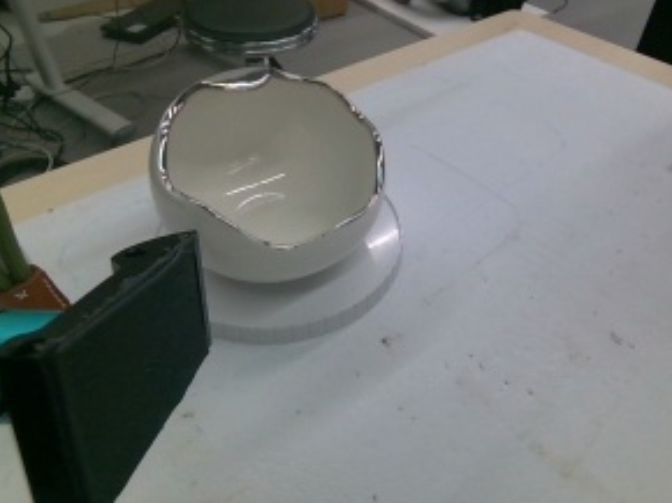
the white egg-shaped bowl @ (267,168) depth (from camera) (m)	0.339
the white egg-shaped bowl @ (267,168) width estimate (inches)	5.0
